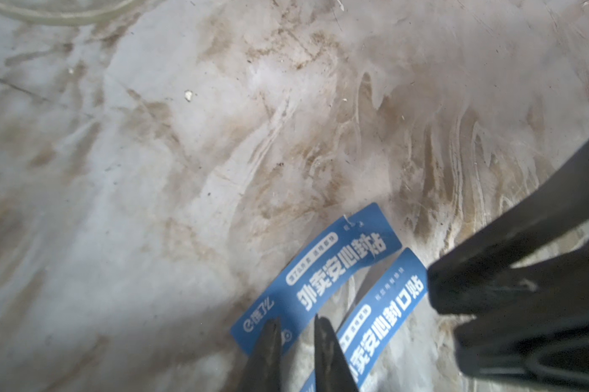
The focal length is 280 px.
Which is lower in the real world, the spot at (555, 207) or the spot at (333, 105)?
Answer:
the spot at (333, 105)
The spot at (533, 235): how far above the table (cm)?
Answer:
6.6 cm
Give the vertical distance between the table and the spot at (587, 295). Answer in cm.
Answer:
7.5 cm
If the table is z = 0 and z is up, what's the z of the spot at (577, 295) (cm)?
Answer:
7.4 cm
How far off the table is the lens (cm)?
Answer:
10.2 cm
